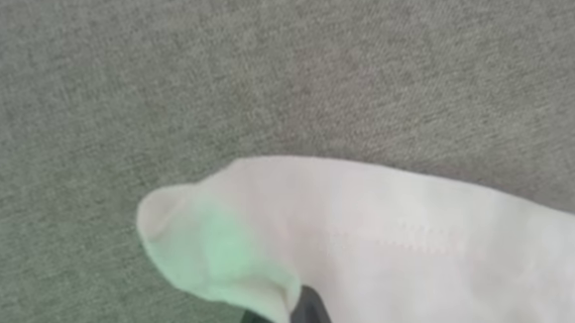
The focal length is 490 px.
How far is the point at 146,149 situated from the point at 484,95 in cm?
8.9

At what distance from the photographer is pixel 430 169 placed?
0.422ft

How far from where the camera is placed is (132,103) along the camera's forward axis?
12.4 centimetres

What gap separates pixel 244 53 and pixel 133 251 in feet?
0.186

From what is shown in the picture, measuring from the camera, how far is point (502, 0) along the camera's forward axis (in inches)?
5.51

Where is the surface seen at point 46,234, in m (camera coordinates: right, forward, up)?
(-0.058, 0.116, -0.017)

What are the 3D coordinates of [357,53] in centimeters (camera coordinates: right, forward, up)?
(1.8, 13.2, 2.7)

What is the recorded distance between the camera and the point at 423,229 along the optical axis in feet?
0.379

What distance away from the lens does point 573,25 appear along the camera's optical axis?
14.1 centimetres

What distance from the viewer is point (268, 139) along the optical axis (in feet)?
0.411

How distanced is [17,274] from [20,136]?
3.3 centimetres

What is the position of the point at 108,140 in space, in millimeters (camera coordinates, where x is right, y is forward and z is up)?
(-43, 121, 5)

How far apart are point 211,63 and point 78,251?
0.056 m

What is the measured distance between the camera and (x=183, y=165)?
4.80 inches

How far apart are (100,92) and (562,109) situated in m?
0.122

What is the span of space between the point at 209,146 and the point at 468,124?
68mm

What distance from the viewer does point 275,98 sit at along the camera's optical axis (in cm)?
12.8

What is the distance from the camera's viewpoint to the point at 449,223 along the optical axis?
0.116m
